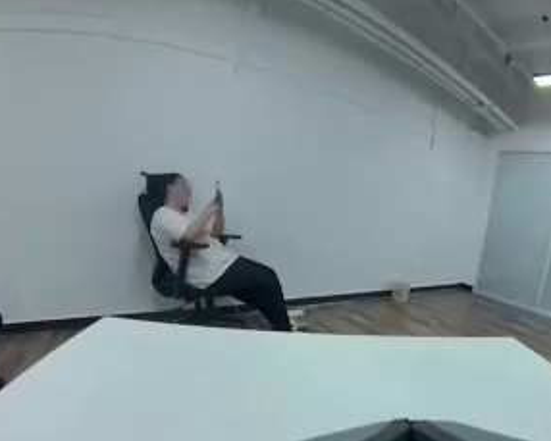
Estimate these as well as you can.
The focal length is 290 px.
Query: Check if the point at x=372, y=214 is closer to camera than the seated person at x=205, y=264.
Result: no
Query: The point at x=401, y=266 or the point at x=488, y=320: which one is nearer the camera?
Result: The point at x=488, y=320 is in front.
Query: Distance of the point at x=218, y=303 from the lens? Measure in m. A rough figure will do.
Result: Somewhere near 2.5 metres.
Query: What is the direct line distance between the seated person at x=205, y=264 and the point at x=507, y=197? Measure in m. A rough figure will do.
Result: I'd say 4.0 metres.
